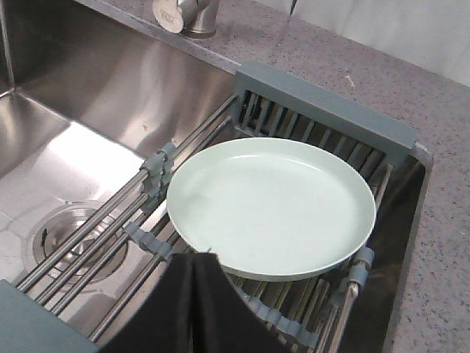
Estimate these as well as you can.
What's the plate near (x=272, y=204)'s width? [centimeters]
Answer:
roughly 16.6 centimeters
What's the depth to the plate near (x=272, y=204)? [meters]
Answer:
0.377 meters.
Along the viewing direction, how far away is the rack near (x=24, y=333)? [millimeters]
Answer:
204 millimeters or so.
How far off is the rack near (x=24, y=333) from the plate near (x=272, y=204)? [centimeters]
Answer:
Best guess: 23.3 centimeters.
